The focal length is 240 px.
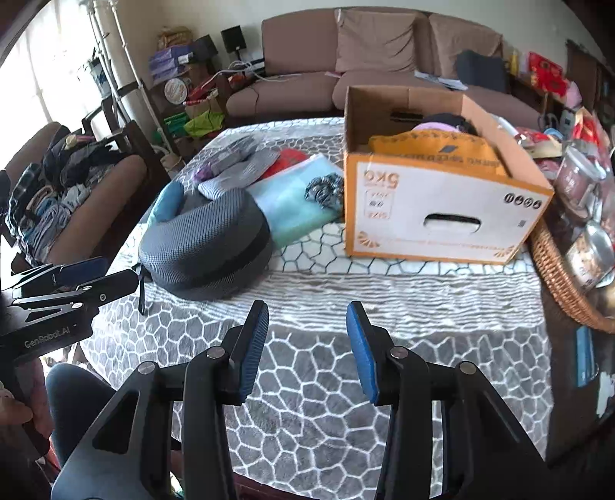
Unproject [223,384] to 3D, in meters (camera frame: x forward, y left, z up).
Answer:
(0.066, 0.028, -0.045)

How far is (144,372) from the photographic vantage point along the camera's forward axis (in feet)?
0.202

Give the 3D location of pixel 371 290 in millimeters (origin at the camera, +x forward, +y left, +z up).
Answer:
(303, -86, -56)

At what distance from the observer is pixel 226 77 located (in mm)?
1070

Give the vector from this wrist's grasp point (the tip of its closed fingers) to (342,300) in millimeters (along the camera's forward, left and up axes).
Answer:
(172, -46, -33)

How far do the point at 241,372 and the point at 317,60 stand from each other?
5.730ft

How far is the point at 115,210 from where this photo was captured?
757 mm

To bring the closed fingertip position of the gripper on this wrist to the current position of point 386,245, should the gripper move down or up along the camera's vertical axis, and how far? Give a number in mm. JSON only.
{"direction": "up", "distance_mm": 39}

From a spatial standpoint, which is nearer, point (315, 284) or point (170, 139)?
point (315, 284)

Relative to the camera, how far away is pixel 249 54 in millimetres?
1421

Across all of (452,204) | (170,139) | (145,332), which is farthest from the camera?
(170,139)

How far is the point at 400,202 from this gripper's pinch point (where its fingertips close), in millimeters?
177

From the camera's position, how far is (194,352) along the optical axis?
0.914 ft

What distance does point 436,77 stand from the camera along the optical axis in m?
0.983

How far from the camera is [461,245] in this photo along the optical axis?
0.273 meters

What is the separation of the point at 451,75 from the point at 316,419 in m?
1.757

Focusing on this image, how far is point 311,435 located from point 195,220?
0.954 feet

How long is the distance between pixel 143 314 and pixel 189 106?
155.7cm

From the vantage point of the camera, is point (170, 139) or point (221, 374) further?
point (170, 139)

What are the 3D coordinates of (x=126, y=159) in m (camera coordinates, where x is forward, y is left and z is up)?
(0.830, 0.857, 0.419)

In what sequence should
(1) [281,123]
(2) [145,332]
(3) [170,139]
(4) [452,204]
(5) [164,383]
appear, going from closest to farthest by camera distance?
(5) [164,383]
(4) [452,204]
(2) [145,332]
(1) [281,123]
(3) [170,139]

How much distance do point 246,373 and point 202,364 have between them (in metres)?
0.017

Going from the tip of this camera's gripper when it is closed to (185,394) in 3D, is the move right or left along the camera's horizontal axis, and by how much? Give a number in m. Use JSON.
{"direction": "left", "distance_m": 0.039}

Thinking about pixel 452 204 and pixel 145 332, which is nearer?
pixel 452 204

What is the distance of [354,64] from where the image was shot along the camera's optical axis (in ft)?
3.763

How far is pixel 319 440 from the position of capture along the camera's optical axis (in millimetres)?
194

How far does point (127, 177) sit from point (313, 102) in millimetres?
963
